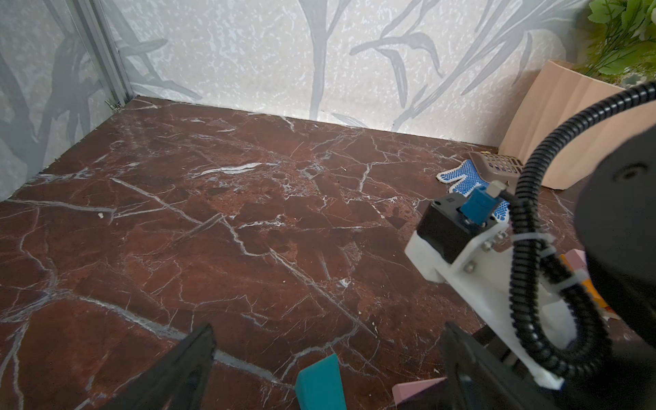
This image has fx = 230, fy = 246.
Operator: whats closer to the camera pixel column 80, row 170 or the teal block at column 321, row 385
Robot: The teal block at column 321, row 385
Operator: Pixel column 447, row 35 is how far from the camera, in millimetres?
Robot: 461 millimetres
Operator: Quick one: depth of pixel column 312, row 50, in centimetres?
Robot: 45.9 centimetres
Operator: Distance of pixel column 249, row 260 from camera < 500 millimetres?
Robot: Yep
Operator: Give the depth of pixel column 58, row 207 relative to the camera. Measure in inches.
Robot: 10.0 inches
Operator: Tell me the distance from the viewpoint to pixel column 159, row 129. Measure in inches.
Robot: 15.2 inches
